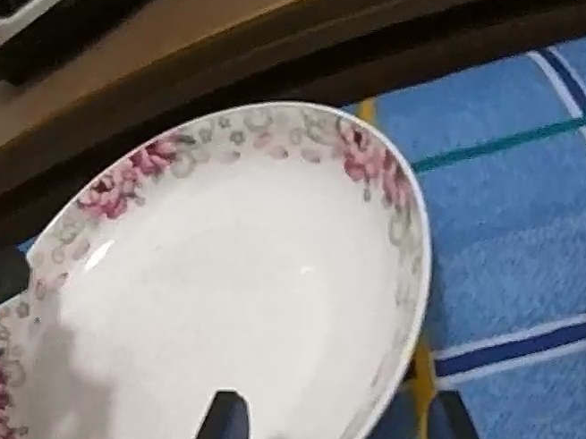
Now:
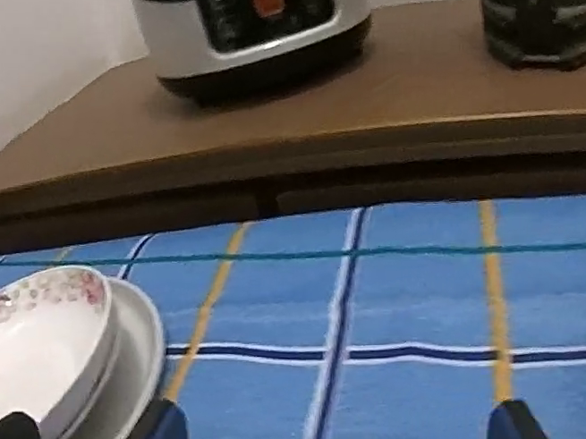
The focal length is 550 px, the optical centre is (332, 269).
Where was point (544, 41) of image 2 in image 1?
out of view
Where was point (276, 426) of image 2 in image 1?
out of view
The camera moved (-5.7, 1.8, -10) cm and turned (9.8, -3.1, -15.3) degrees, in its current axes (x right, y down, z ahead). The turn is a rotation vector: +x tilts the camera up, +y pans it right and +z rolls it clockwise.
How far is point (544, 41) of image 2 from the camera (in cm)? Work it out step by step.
Same point in image 1: out of view, so can't triangulate
Depth by eye ~ 36.4 cm
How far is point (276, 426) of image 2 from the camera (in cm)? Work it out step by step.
Same point in image 1: out of view, so can't triangulate
Depth by eye ~ 23.6 cm
